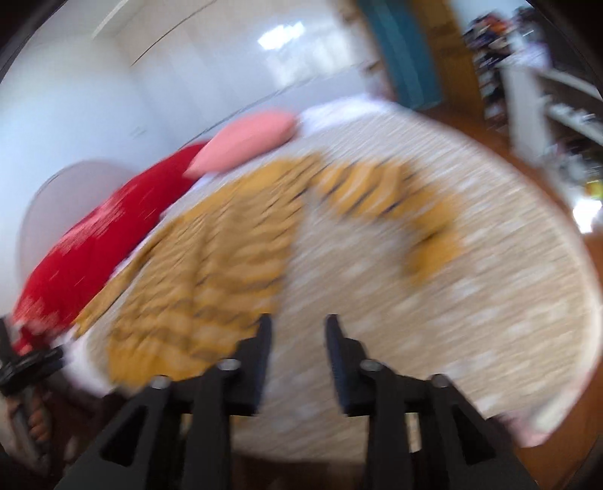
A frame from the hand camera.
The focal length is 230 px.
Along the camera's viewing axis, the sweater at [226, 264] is 27.2 centimetres out.
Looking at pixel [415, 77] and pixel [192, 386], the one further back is pixel [415, 77].
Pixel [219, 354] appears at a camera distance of 18.3 centimetres.
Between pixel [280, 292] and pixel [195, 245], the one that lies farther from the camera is pixel [195, 245].
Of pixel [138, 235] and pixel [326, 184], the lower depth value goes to pixel [326, 184].
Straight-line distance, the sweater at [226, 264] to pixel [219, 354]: 12.0 centimetres.
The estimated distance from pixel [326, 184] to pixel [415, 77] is 326.7 centimetres.
